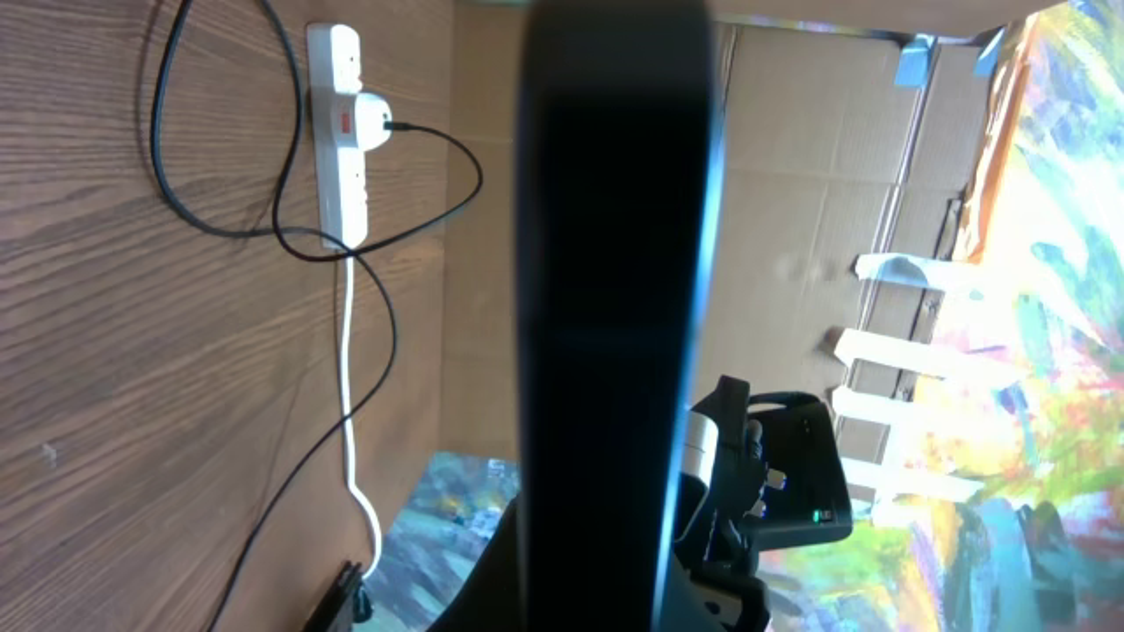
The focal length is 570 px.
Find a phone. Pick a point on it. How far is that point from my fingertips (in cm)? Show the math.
Where the fingertips would meet: pixel (557, 518), depth: about 9.5 cm
Phone: pixel (615, 264), depth: about 4.4 cm
Ahead = object depth - fingertip depth = 4.4 - 9.5 = -5.1 cm
Right of the fingertips: about 0.5 cm
Down from the fingertips: about -3.8 cm
Distance = sqrt(ahead^2 + right^2 + down^2) = sqrt((-5.1)^2 + 0.5^2 + (-3.8)^2) = 6.4 cm
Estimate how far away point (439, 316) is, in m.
1.034
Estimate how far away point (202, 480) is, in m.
0.427
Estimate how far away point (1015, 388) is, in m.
1.009
